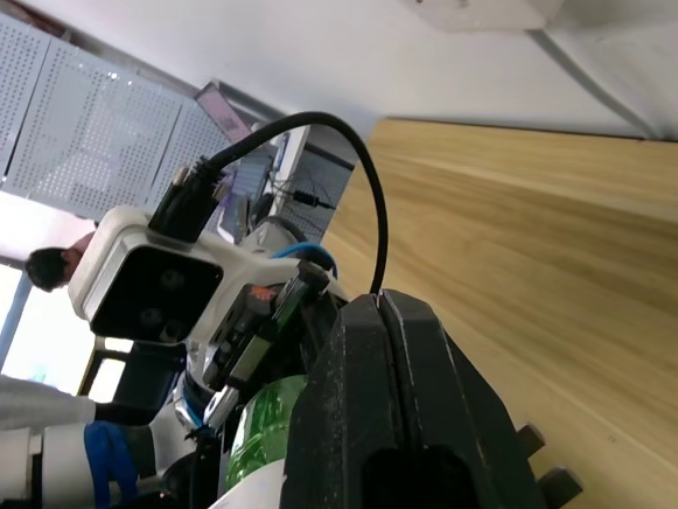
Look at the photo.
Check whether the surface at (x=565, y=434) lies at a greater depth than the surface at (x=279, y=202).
No.
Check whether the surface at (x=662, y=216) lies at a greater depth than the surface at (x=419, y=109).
No.
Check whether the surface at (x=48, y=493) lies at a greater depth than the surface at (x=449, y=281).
No.
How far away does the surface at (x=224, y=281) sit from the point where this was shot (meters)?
0.199
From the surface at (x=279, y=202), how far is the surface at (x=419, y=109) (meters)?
0.547
